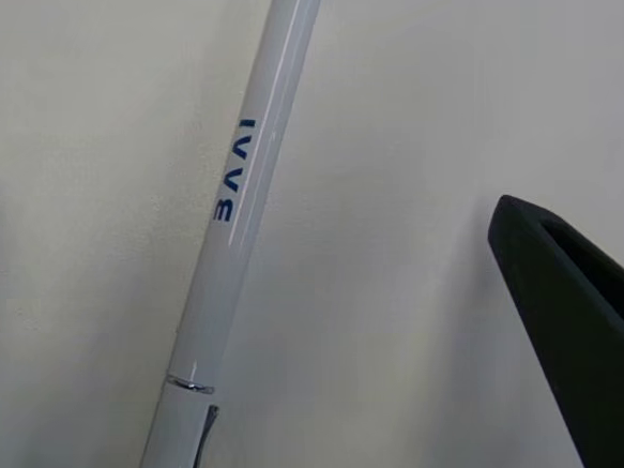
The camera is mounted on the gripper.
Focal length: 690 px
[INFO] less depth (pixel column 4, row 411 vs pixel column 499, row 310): pixel column 4, row 411
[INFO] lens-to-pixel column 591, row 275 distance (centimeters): 10.7
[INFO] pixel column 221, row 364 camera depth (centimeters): 13.4
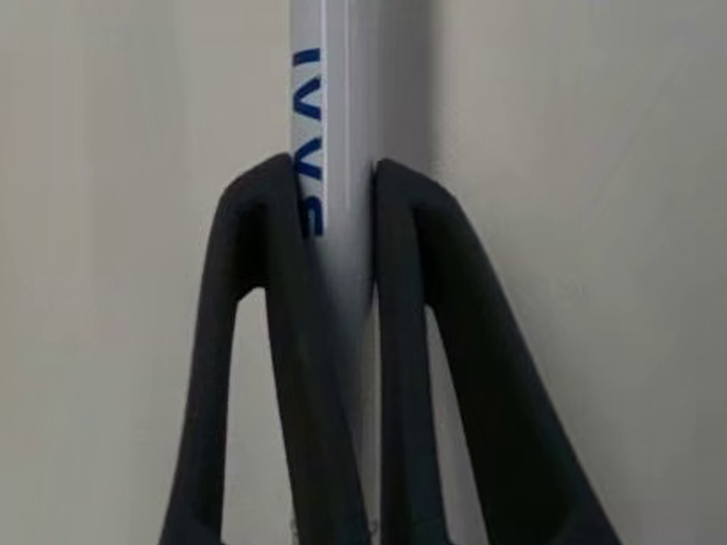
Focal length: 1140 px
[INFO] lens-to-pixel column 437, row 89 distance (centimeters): 14.7
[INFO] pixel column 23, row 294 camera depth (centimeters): 15.5
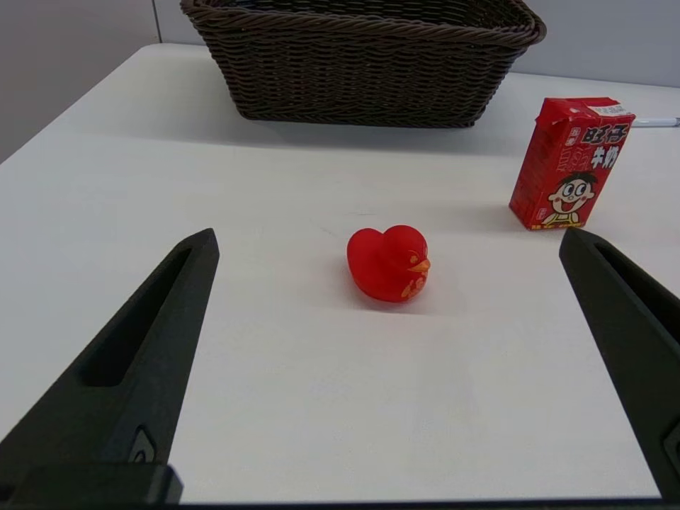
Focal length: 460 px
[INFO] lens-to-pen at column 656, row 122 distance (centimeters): 48.4
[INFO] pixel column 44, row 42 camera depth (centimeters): 55.6
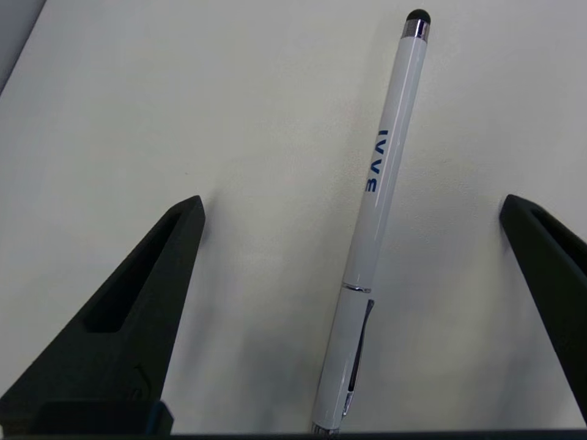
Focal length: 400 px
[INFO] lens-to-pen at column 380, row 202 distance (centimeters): 12.7
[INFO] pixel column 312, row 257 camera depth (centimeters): 13.3
